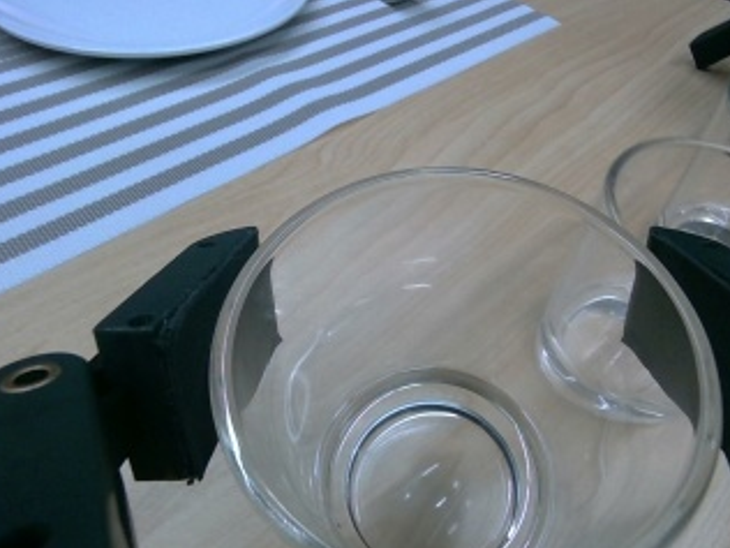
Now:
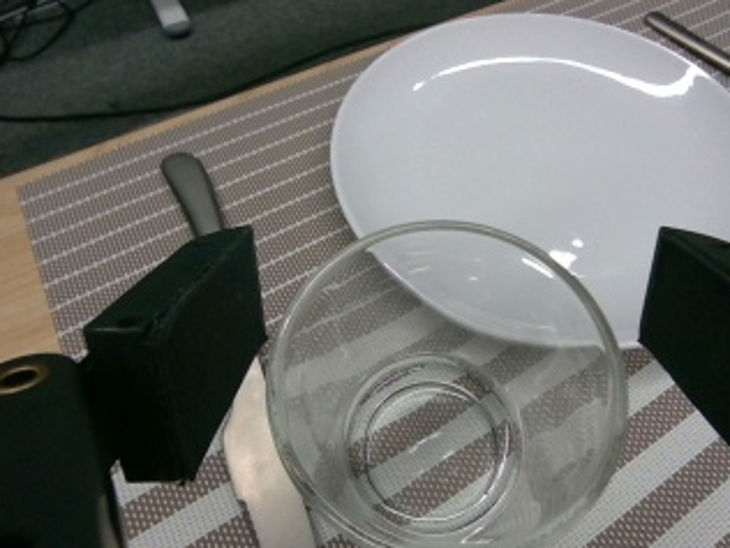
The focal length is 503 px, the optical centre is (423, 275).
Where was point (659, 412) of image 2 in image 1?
[202, 100]
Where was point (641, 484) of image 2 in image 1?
[176, 129]
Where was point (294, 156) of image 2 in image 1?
out of view
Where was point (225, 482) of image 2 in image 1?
out of view
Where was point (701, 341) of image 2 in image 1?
on the gripper
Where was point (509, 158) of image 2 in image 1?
out of view
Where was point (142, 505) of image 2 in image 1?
out of view
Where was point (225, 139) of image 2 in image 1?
out of view
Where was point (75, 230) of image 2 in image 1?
out of view
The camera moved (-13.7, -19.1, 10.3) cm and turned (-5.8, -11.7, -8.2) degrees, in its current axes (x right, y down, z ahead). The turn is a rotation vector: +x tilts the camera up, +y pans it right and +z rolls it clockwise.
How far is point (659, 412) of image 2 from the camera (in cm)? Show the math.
Match in image 1: (202, 100)
Lens distortion: small
With the camera's turn undone = (202, 100) rotated by (5.8, 11.7, 8.2) degrees = (339, 31)
Shift in y = 31 - 412 = -381 px
Pixels from centre = 31 - 275 = -244 px
Depth = (focal length * move down - pixels from centre * move ahead) / shift = (503 * (-19.1) - (-244) * 10.3) / (-381) = (-9607.3 - (-2513.2)) / (-381) = -7094.1 / (-381) = 18.6 cm
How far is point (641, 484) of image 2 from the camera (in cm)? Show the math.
Match in image 1: (176, 129)
Lens distortion: small
With the camera's turn undone = (176, 129) rotated by (5.8, 11.7, 8.2) degrees = (312, 59)
Shift in y = 59 - 484 = -425 px
Pixels from centre = 59 - 275 = -216 px
Depth = (focal length * move down - pixels from centre * move ahead) / shift = (503 * (-19.1) - (-216) * 10.3) / (-425) = (-9607.3 - (-2224.8)) / (-425) = -7382.5 / (-425) = 17.4 cm
